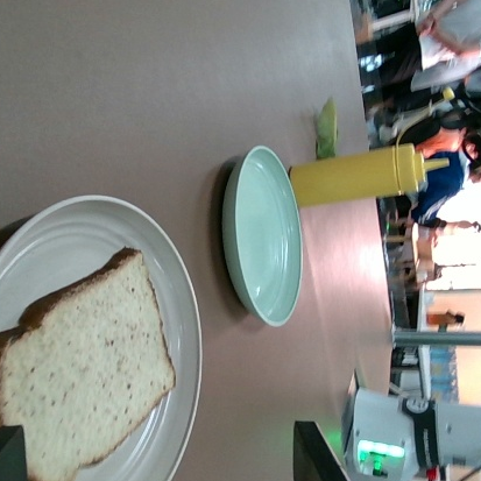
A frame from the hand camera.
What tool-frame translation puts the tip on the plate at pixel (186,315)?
Right by 0.7 centimeters; up by 0.4 centimeters; forward by 18.9 centimeters

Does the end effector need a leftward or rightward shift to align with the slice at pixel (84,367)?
Left

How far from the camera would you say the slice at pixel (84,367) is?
25.7 centimeters

